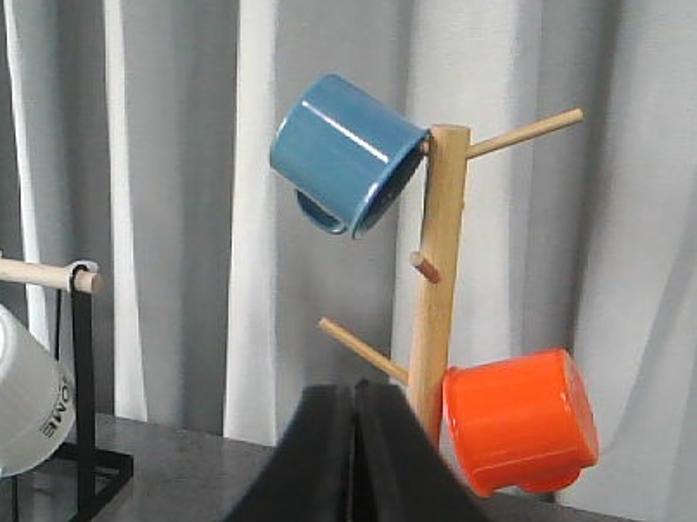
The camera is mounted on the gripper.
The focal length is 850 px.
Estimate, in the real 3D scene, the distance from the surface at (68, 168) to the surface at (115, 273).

9.6 cm

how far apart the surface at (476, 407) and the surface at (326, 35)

30.1 cm

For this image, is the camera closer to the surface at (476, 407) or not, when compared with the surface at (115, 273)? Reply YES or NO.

YES

